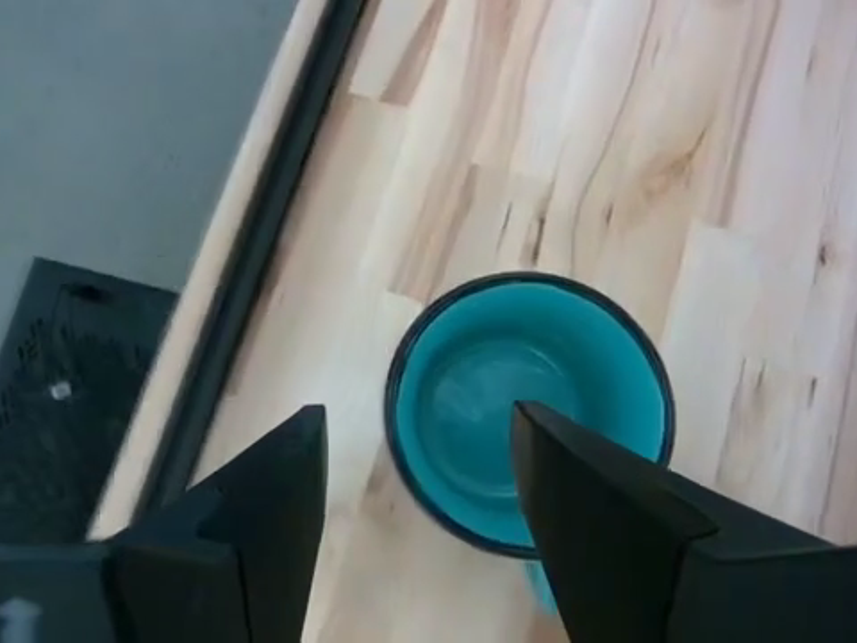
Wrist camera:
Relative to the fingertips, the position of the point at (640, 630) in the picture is lower.
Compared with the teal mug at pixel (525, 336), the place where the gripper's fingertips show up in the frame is lower.
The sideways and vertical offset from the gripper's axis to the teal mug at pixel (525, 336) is 73 millimeters to the right and 51 millimeters down.
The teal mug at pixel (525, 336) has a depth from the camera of 298 millimeters.
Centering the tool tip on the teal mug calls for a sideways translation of 73 millimeters to the right.
